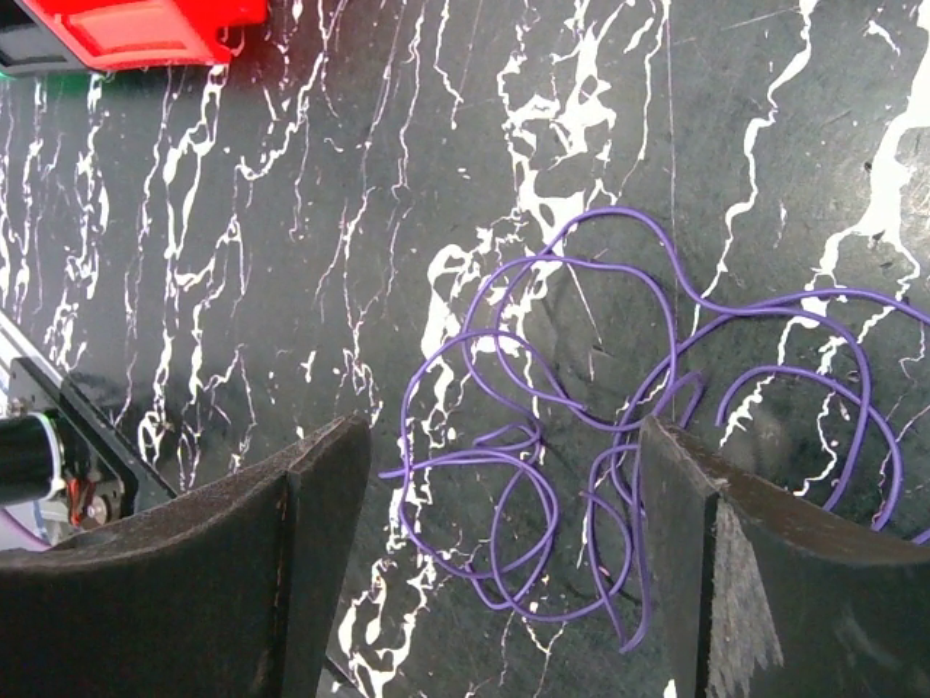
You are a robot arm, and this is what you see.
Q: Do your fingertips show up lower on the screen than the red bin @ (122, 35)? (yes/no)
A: Yes
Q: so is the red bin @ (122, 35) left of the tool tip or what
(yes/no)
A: Yes
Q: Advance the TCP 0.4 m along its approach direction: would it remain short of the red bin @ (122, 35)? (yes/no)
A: No
